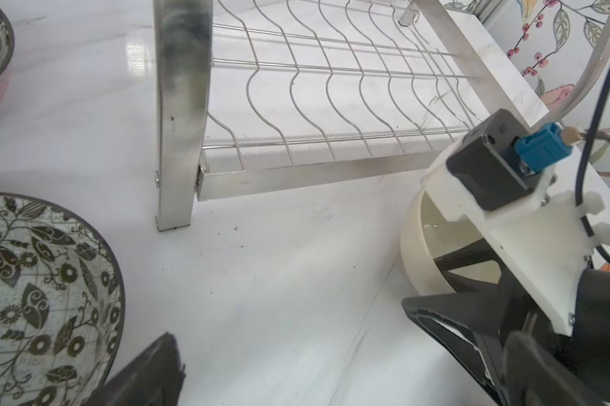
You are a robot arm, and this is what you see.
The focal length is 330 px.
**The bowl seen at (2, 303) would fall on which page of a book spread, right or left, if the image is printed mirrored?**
right

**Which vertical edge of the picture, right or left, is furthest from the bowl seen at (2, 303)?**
right

